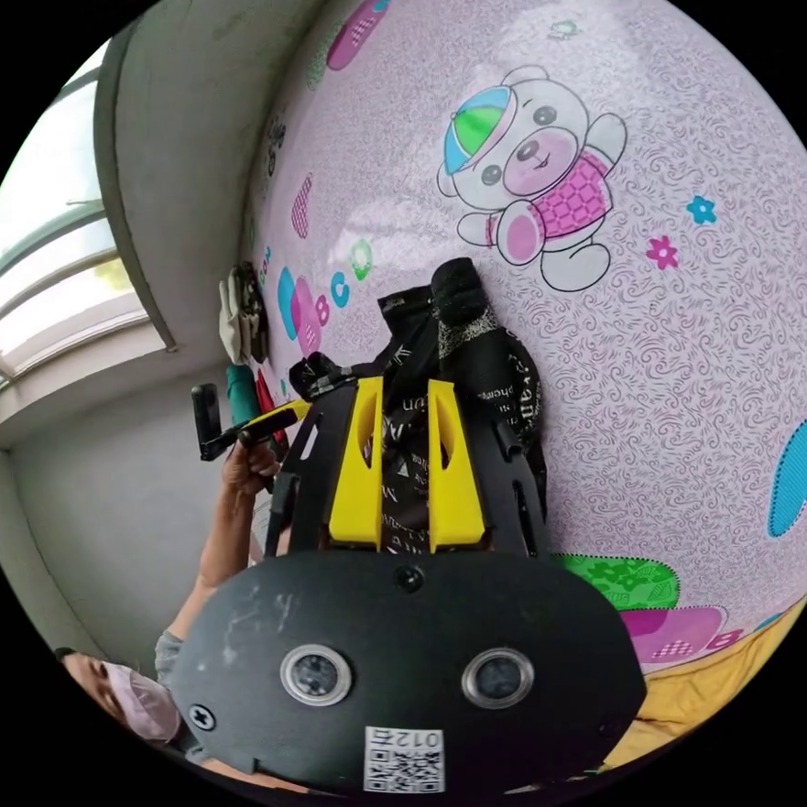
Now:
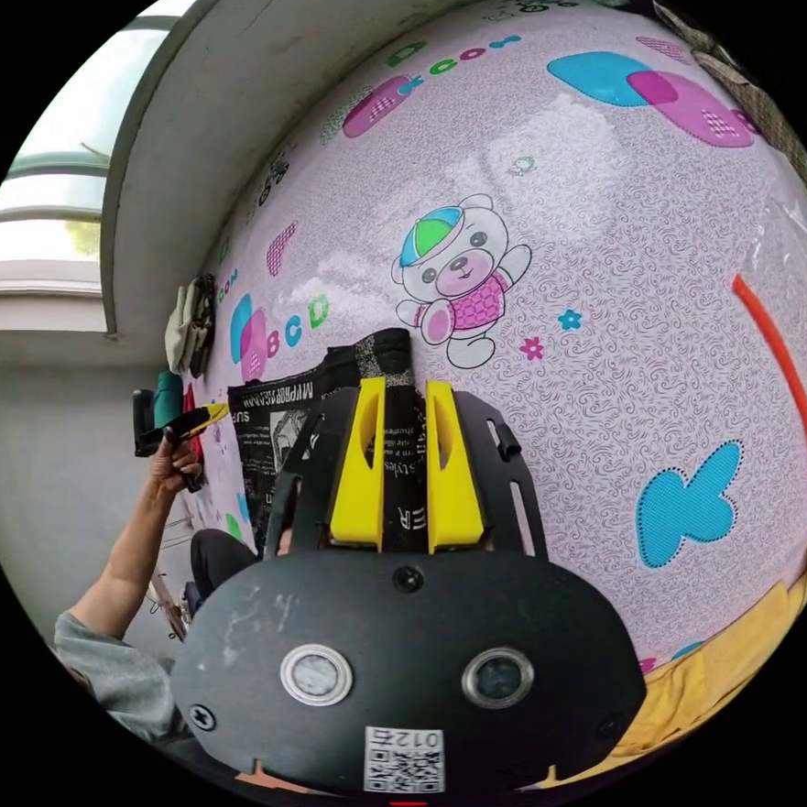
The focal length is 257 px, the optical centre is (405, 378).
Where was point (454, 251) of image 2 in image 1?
[517, 137]
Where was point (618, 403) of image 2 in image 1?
[770, 329]
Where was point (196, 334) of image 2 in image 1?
[248, 322]
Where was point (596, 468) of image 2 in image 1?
[746, 419]
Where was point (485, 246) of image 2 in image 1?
[557, 123]
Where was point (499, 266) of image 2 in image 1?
[587, 143]
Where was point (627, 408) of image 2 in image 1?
[778, 336]
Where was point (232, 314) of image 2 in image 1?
[276, 292]
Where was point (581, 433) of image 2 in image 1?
[731, 372]
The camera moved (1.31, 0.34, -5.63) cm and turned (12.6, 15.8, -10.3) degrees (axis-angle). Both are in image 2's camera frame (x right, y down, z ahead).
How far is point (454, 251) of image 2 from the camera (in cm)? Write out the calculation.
In image 1: (517, 137)
Lens distortion: too large to triangulate
Depth ~ 21.2 cm
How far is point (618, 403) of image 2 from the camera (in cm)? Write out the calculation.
In image 1: (770, 329)
Lens distortion: too large to triangulate
Depth ~ 13.9 cm
